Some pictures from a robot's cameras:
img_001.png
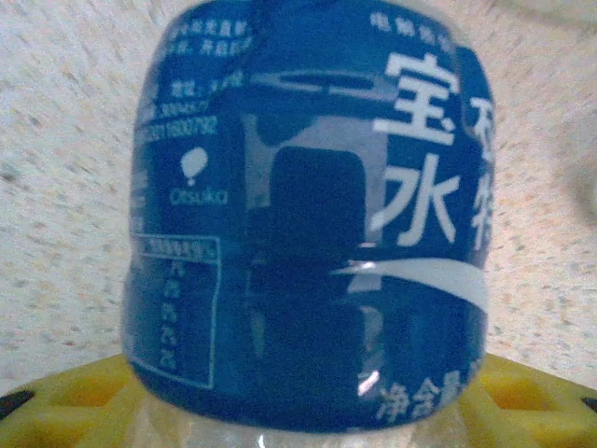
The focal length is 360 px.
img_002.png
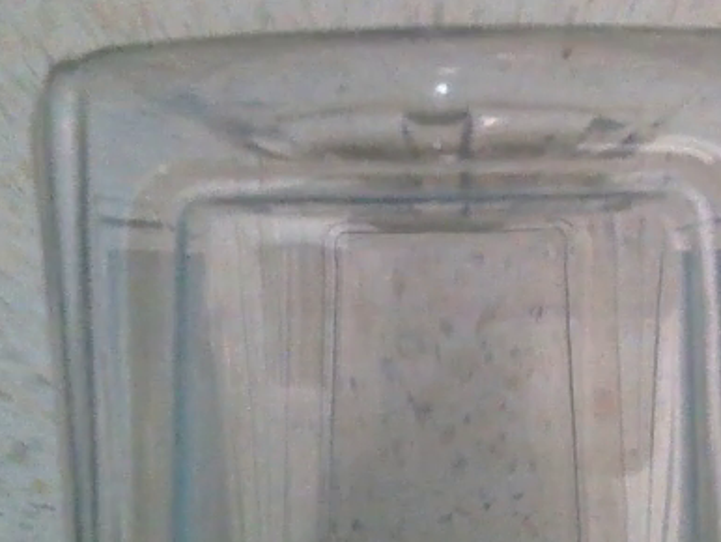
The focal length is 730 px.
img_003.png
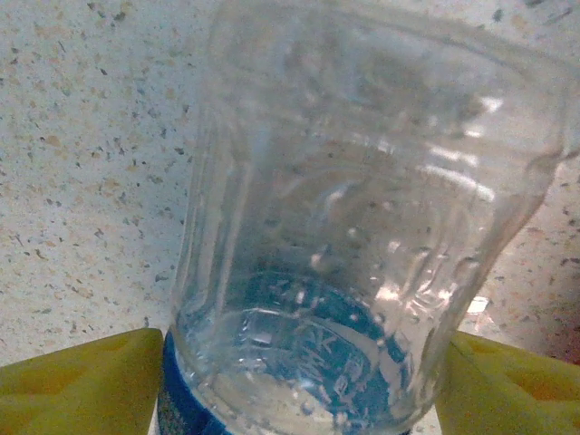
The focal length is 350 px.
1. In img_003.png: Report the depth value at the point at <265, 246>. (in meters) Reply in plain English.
About 0.112 metres from the camera.
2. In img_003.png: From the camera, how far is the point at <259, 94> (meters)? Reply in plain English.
Roughly 0.097 metres from the viewpoint.
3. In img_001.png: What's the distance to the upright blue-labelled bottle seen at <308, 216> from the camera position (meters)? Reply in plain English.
I'd say 0.055 metres.
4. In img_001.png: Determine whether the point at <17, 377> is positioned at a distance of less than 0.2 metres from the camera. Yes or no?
Yes.
